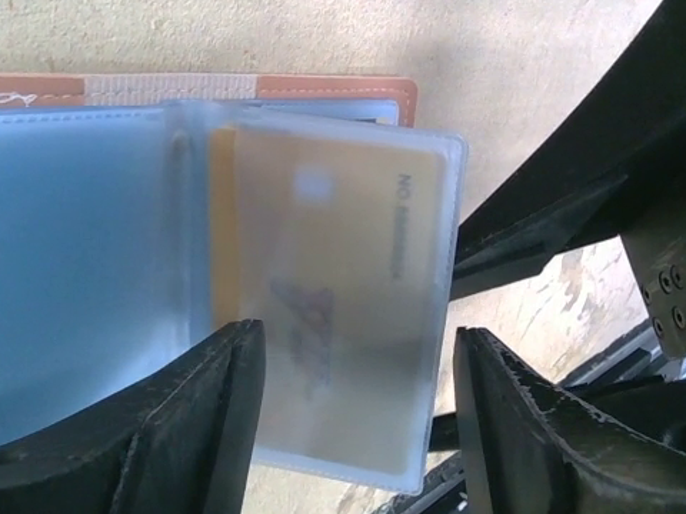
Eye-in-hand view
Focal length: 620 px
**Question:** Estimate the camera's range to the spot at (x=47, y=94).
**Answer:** Its depth is about 125 mm.

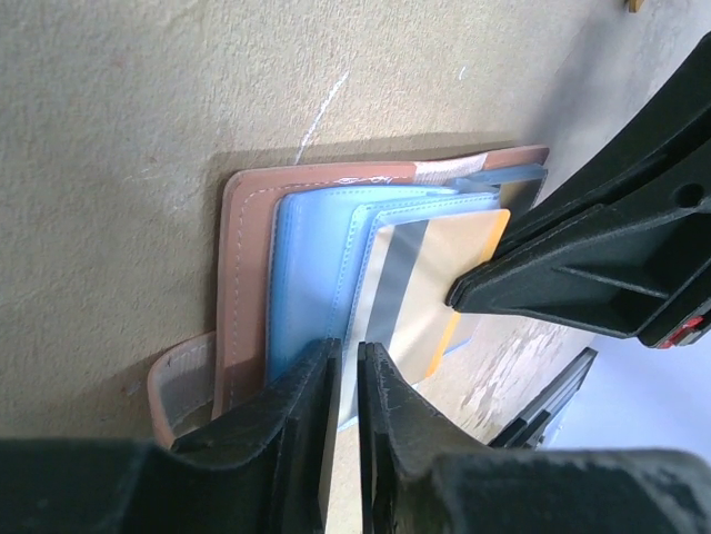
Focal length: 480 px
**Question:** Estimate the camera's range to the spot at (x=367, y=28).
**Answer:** Its depth is about 114 mm.

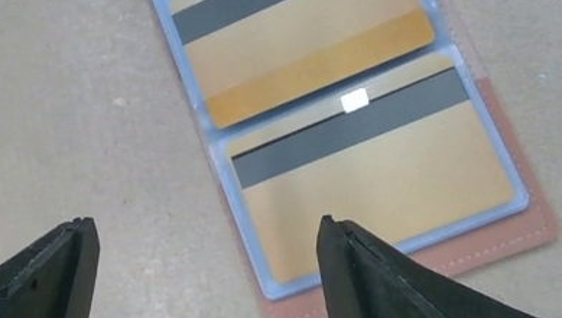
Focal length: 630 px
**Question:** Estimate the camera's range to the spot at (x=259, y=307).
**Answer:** Its depth is about 240 mm.

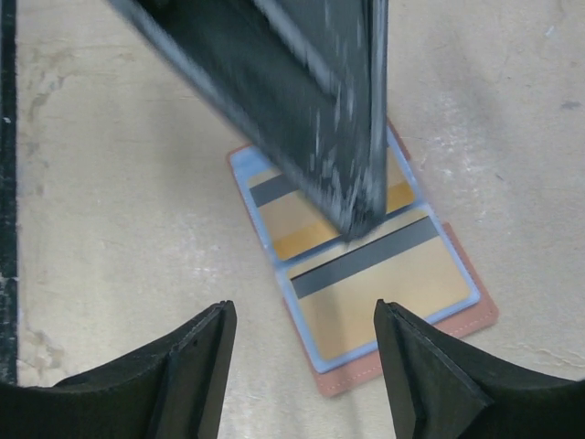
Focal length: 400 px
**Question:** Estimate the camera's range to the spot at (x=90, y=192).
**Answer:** Its depth is about 280 mm.

